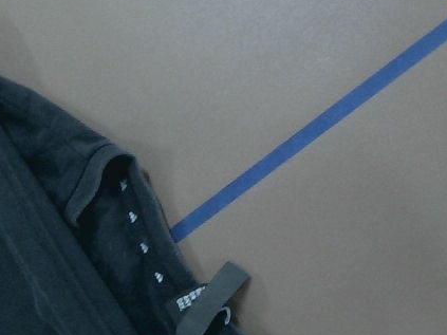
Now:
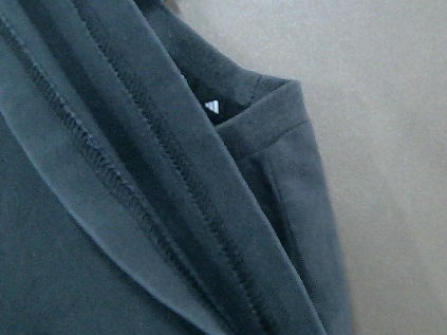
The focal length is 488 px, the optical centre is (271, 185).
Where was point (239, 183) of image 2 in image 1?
out of view
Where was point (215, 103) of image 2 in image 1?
out of view
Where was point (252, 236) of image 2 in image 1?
out of view
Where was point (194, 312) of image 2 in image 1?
out of view
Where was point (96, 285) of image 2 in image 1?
out of view
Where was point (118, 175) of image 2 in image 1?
out of view
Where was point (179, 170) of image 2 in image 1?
out of view
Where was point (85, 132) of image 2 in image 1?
out of view
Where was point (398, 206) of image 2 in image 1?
out of view
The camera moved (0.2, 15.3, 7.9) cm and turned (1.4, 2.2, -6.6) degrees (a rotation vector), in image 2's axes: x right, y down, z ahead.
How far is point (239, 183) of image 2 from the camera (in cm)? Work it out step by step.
Same point in image 1: out of view, so can't triangulate
Depth ~ 16.9 cm
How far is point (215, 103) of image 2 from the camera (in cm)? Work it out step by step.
Same point in image 1: out of view, so can't triangulate
Depth ~ 18.7 cm
